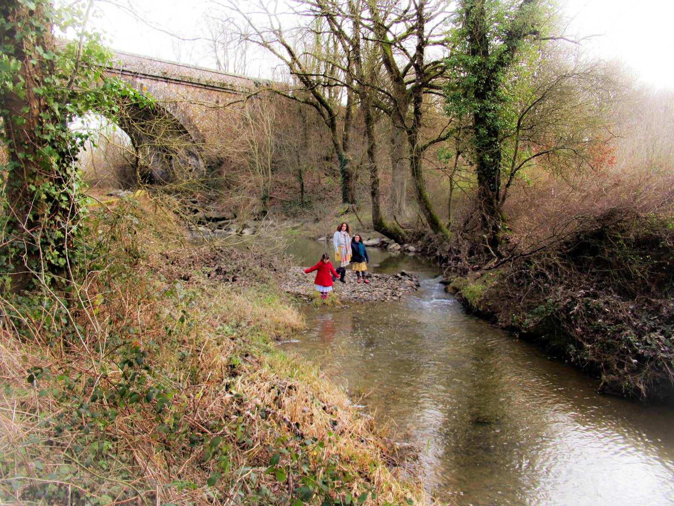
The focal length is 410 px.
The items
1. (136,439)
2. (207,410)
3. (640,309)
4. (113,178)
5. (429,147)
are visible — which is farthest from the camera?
(429,147)

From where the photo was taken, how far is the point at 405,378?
6949 millimetres

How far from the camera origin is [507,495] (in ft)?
14.3

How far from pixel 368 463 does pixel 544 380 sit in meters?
4.35

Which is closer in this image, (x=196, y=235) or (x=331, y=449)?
(x=331, y=449)

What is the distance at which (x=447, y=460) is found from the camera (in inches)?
193

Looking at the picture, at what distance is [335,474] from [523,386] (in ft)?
14.7

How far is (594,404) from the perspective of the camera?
6.36 meters

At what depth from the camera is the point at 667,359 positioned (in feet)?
20.6

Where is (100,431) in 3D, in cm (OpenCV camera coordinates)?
(-189, 143, 326)

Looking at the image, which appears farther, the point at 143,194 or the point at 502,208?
the point at 502,208

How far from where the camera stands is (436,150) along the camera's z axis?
57.3ft

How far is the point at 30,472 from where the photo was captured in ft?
8.45

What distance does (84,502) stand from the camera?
8.76 feet

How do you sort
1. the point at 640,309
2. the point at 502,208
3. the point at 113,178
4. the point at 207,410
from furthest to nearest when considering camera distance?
the point at 502,208 → the point at 113,178 → the point at 640,309 → the point at 207,410

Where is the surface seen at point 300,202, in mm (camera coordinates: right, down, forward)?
(-2777, -3825, 30688)

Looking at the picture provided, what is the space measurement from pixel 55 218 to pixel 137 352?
9.11ft

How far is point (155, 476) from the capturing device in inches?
117

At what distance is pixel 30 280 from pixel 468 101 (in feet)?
40.3

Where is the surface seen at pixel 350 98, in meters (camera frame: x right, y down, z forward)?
(0.71, -8.23, 21.70)

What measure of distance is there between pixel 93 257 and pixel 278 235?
286 inches

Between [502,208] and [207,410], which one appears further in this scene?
[502,208]

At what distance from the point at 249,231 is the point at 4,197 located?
1202 cm
